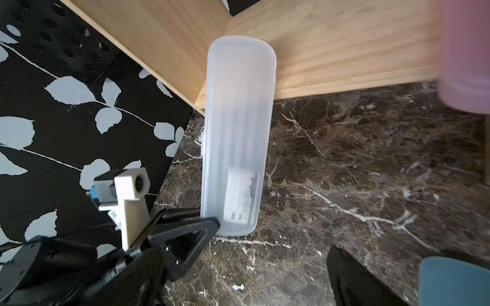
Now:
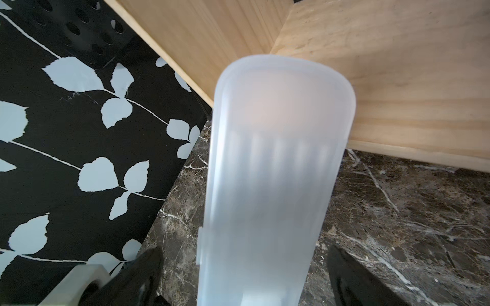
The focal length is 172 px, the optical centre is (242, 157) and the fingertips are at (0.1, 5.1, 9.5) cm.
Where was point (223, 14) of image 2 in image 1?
[176, 31]
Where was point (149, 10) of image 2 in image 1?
[124, 32]
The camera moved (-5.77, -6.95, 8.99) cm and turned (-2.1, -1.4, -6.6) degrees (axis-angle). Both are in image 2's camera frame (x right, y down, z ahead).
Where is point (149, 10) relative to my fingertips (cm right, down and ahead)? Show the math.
Match in image 1: (124, 32)
Lens distortion: small
With the camera's turn undone = (124, 32) rotated by (2.1, 1.4, 6.6) degrees = (142, 11)
Parallax in x = 142 - 149 = -7 px, too small to triangulate
Depth ≈ 13.3 cm
Right of the camera ≈ -7.2 cm
Down from the camera ≈ -10.7 cm
Offset = (right, down, depth) - fingertips = (-7.2, -10.7, 13.3) - (0.1, 5.1, 9.5) = (-7.3, -15.8, 3.8) cm
Between the fingers? no
